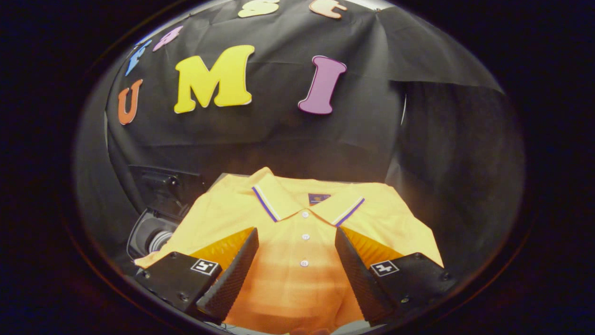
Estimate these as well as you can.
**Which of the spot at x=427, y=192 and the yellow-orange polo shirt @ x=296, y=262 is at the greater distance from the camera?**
spot at x=427, y=192

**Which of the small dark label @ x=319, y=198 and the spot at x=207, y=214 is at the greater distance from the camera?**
small dark label @ x=319, y=198

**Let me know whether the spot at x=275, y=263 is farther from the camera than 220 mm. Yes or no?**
No

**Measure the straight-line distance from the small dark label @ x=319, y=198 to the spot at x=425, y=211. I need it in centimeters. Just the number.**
44.5

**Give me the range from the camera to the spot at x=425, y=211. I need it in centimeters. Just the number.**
36.1

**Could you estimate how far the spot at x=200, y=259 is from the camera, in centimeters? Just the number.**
6.6

